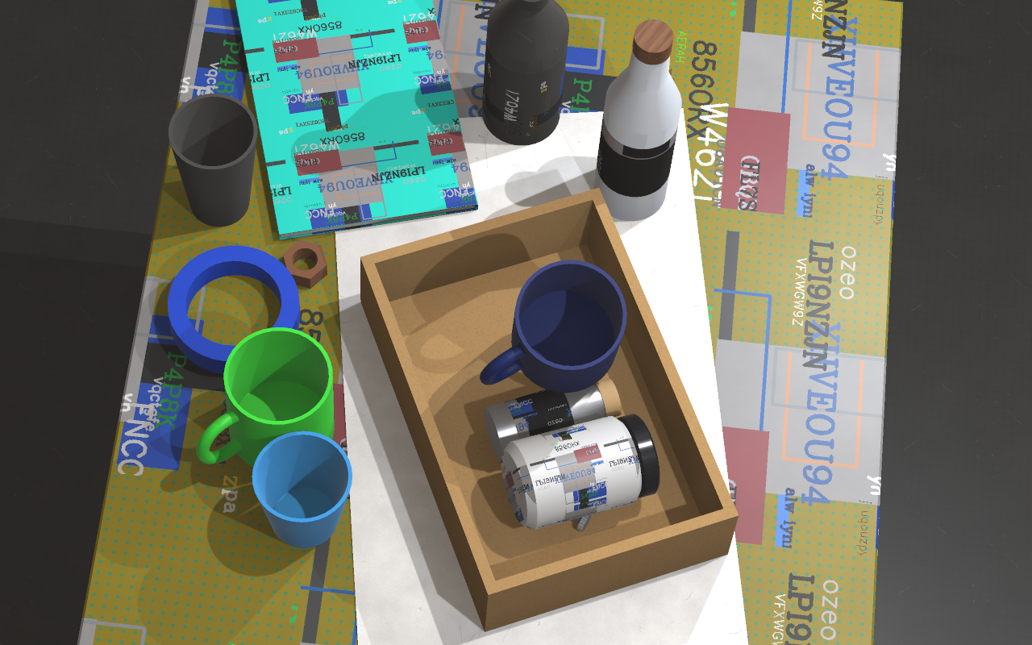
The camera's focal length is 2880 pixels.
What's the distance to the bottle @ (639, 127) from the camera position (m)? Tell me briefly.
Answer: Looks like 2.24m.
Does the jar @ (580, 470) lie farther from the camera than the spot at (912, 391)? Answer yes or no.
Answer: No
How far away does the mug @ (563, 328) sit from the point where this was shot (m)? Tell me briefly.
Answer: It's 2.24m away.
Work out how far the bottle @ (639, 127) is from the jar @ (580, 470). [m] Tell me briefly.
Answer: Estimated: 0.28m.
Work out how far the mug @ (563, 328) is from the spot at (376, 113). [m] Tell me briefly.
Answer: About 0.28m.
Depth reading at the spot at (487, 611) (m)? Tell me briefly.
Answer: Its depth is about 2.16m.
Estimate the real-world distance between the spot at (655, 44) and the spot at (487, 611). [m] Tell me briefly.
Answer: roughly 0.44m
